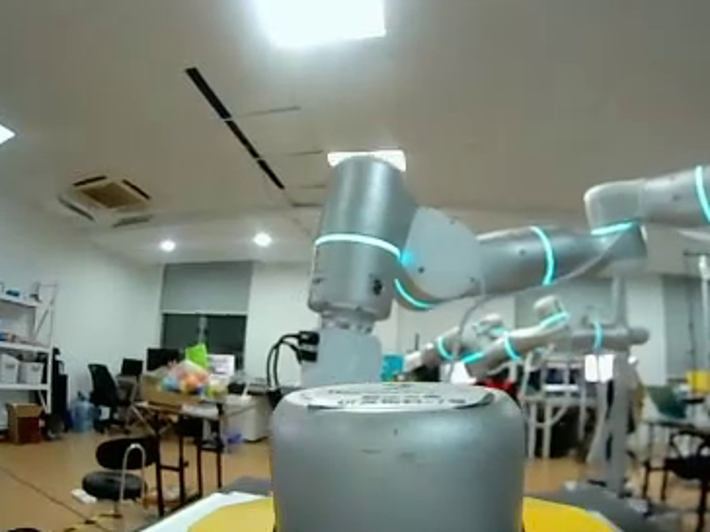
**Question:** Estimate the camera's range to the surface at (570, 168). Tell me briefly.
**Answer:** The camera is 298 cm from the surface at (570, 168).

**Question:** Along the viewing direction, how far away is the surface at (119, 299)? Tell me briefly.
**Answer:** 498 cm.

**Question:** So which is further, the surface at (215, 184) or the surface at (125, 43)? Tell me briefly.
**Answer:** That's the surface at (215, 184).

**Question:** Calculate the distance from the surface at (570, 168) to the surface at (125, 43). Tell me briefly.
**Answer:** Estimated: 328 cm.

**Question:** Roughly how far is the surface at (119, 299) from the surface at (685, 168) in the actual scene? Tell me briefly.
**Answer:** Roughly 647 cm in a straight line.

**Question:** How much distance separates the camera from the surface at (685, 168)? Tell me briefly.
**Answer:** Its depth is about 252 cm.

